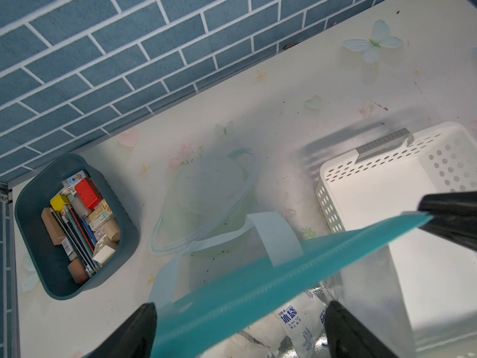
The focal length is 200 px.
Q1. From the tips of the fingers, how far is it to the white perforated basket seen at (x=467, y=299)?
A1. Roughly 0.407 m

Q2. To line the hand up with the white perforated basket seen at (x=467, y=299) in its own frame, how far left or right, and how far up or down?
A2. 0.340 m right, 0.178 m down

